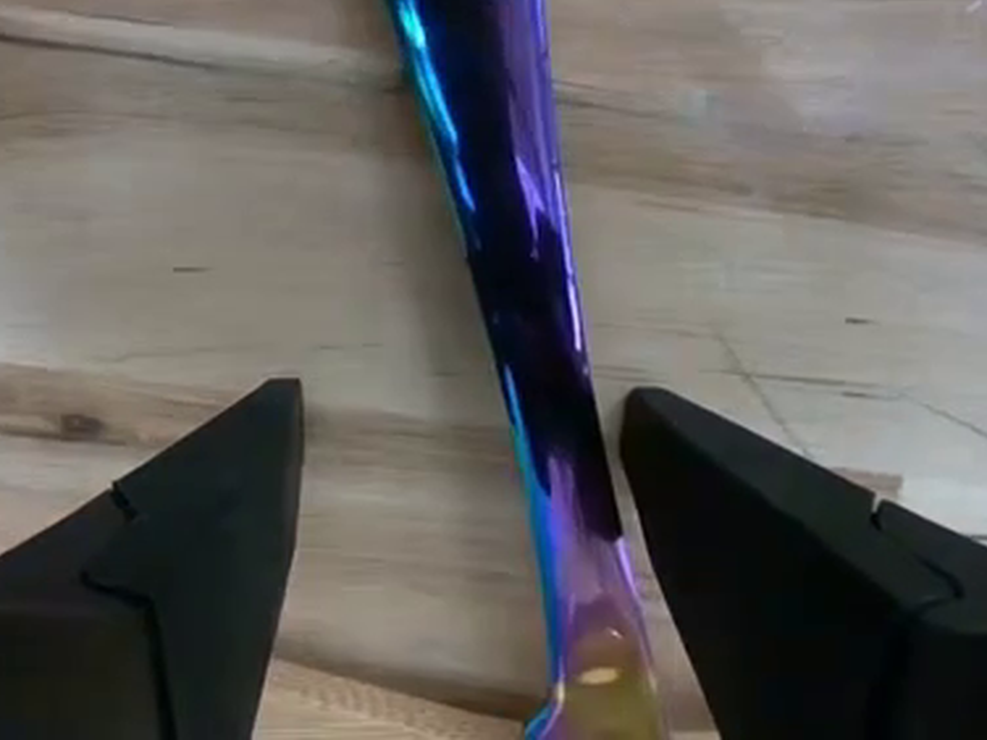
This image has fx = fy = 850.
> Check whether the end effector's approach axis comes within 2 centimeters of the iridescent purple utensil at x=494, y=190.
Options: Yes | No
No
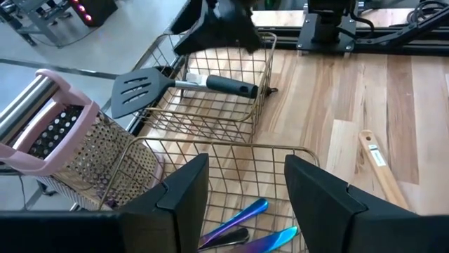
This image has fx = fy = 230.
> Check whether the end effector's approach axis comes within 4 centimeters of the black spatula at x=184, y=85.
Options: Yes | No
No
